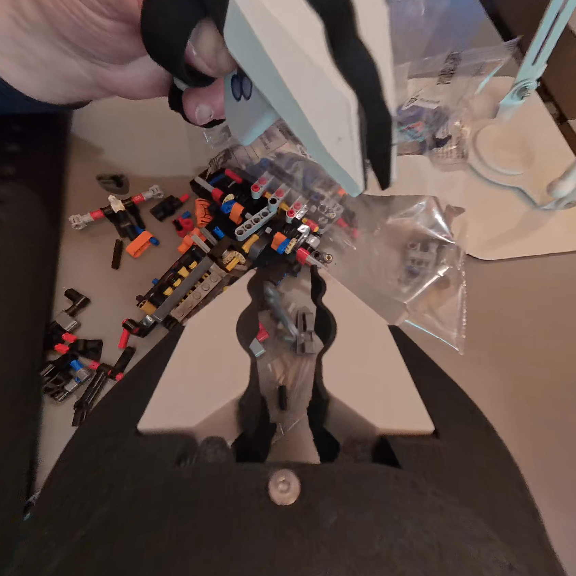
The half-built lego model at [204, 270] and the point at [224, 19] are 0.134 metres apart.
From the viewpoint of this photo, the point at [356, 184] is 0.096 metres away.
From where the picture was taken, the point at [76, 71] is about 0.163 metres away.
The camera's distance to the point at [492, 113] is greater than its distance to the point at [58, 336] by 0.119 metres.
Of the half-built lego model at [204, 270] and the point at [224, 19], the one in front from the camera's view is the point at [224, 19].
